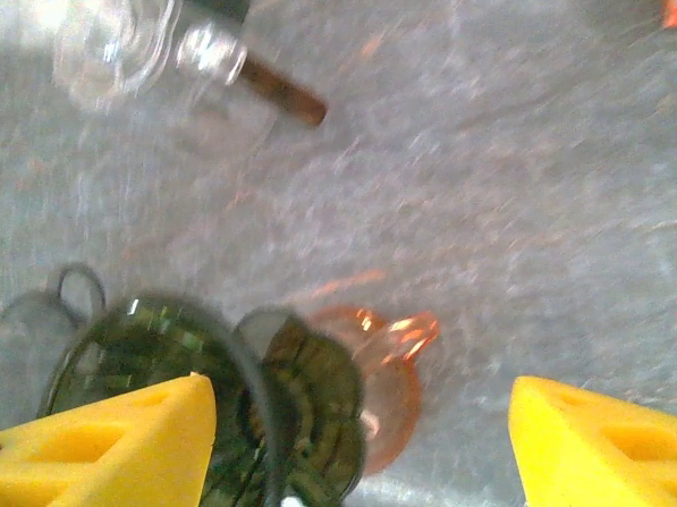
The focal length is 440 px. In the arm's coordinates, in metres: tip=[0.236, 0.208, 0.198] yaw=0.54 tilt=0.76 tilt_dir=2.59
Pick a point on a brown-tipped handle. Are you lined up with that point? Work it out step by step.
Brown-tipped handle: at (271, 84)
Going straight down, the gripper lands at: (490, 349)
Error right in the picture: about -0.107 m
Error up in the picture: about 0.155 m
Picture right, in the arm's axes = (cos(yaw), sin(yaw)) = (cos(0.54), sin(0.54)) = (0.858, 0.514)
Picture up, in the arm's axes = (-sin(yaw), cos(yaw)) = (-0.514, 0.858)
Move = error right * picture right + error up * picture up = -0.107 * (0.858, 0.514) + 0.155 * (-0.514, 0.858) = (-0.171, 0.078) m
New position = tip + move = (0.236, 0.208) + (-0.171, 0.078) = (0.065, 0.286) m
Distance to move = sqrt((-0.171)^2 + 0.078^2) = 0.188 m
Lined up (within 0.02 m)? 0.188 >= 0.02, so no
